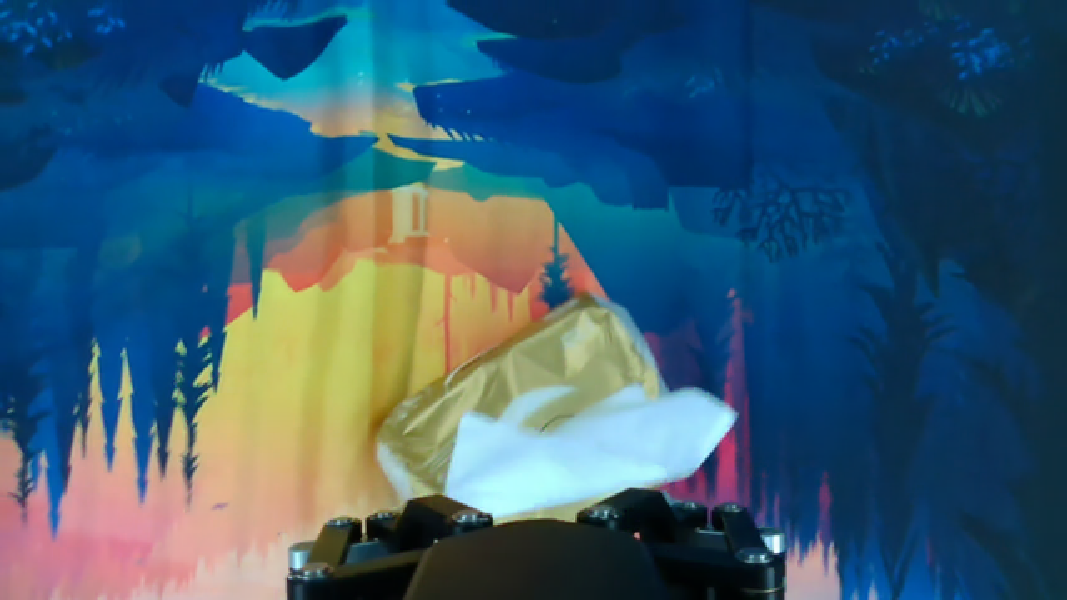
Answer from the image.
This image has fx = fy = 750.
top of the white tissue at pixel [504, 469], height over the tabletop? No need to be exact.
10 centimetres
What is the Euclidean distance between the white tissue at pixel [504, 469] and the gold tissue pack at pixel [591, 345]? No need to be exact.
7 centimetres
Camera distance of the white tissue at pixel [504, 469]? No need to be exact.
32 centimetres
